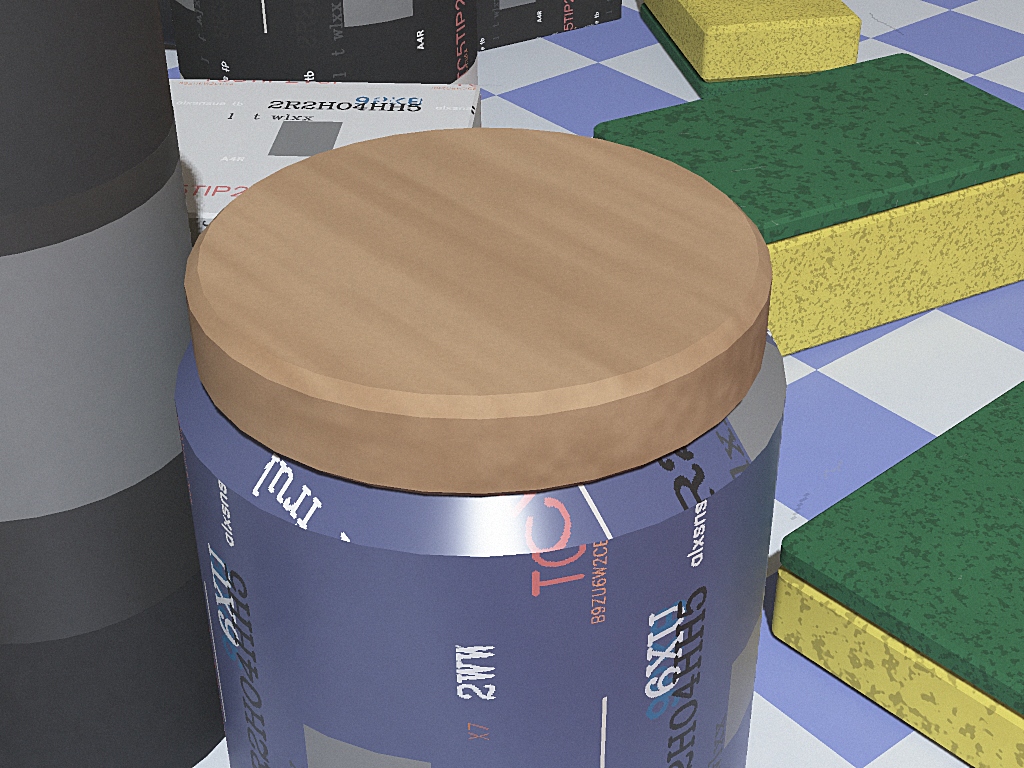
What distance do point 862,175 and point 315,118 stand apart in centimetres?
13.9

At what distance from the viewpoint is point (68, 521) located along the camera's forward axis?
0.780 feet

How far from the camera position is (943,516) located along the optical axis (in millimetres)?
298

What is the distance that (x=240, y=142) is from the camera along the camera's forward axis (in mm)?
328

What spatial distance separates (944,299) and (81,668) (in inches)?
9.89

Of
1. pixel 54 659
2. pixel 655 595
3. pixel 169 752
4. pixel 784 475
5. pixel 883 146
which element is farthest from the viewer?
pixel 883 146

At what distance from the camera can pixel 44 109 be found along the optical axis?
0.673ft

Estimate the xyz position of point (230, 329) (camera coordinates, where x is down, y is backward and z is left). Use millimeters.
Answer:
(-7, -197, 36)

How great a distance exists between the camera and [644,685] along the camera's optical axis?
21.0 centimetres

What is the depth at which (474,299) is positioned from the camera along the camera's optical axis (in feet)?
0.665

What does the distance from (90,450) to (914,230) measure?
0.763ft

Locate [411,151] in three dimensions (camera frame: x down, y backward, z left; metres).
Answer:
(-0.036, -0.241, 0.016)

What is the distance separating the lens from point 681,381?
0.191m

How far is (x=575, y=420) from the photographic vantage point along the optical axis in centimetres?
18.6

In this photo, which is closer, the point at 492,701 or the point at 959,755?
the point at 492,701

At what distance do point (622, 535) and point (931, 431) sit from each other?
19.1 cm

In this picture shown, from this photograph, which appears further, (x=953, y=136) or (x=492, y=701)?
(x=953, y=136)
